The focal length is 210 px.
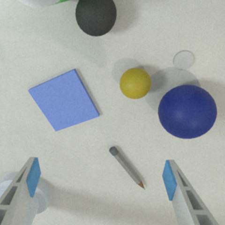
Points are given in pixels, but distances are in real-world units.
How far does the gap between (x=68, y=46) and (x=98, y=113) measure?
0.286 feet

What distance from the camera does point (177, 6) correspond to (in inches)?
7.90

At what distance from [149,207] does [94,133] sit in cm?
17.2

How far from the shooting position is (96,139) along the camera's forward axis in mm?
290

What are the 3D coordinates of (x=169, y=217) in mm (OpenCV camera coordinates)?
(98, 180, 366)

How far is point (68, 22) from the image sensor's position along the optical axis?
21.3 cm

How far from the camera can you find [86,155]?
0.306 metres

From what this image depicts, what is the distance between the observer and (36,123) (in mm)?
282

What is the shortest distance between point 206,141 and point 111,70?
6.07 inches

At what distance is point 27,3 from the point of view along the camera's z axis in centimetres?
12.9

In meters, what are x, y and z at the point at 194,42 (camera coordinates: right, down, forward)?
(0.081, -0.070, 0.217)

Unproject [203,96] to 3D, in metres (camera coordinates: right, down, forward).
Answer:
(0.085, -0.015, 0.203)

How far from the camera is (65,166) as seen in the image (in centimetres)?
32.1

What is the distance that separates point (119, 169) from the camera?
0.316 m

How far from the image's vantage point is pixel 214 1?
19.7cm
